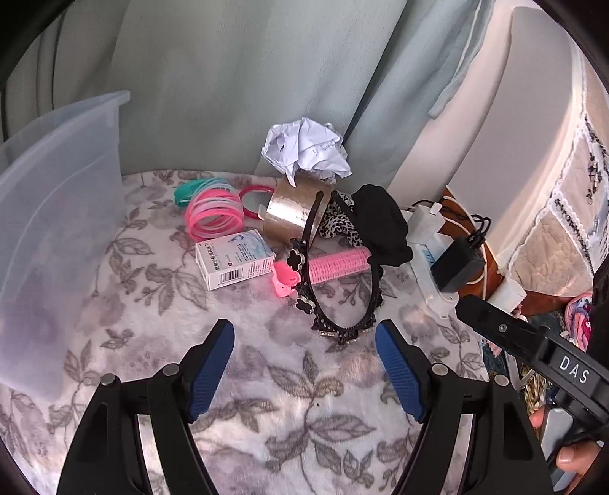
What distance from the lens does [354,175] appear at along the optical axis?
14.17 inches

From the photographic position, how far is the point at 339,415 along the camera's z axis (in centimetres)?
16.5

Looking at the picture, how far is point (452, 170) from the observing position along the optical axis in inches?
14.41

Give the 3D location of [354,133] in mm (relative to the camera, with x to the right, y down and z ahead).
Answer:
(73, -181, 292)

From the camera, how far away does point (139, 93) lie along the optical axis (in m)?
0.203

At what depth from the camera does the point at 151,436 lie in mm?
113

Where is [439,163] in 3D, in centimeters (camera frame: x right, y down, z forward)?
(25.7, -18.4, 36.0)

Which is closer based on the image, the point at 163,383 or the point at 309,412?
the point at 163,383

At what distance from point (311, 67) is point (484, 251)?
0.998 feet

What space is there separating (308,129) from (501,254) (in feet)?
0.978

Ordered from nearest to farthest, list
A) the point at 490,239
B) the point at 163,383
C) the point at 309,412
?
the point at 163,383 → the point at 309,412 → the point at 490,239

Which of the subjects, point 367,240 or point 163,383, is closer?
point 163,383

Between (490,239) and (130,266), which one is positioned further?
(490,239)

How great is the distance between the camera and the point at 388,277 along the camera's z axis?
0.955 ft

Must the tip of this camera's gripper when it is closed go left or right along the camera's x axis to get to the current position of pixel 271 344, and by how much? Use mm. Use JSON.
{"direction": "left", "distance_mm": 27}

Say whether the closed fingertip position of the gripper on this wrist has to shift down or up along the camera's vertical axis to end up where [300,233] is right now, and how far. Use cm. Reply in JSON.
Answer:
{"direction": "up", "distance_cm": 6.3}

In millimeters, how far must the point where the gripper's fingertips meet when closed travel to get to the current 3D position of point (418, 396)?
79

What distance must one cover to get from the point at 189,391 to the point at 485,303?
0.160m

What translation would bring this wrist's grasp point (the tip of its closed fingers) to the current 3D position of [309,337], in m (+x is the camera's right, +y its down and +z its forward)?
(0.007, 0.036, 0.080)

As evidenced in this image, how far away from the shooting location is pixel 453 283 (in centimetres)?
24.7

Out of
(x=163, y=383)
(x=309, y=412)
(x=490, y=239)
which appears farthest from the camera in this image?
(x=490, y=239)

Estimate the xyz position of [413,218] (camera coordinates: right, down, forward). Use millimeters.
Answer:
(156, -60, 301)

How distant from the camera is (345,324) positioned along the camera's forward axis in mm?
228

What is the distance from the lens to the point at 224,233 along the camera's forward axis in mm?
258

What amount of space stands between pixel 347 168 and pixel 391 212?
0.066 metres

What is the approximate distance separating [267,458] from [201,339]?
0.374 feet

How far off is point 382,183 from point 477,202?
0.572 ft
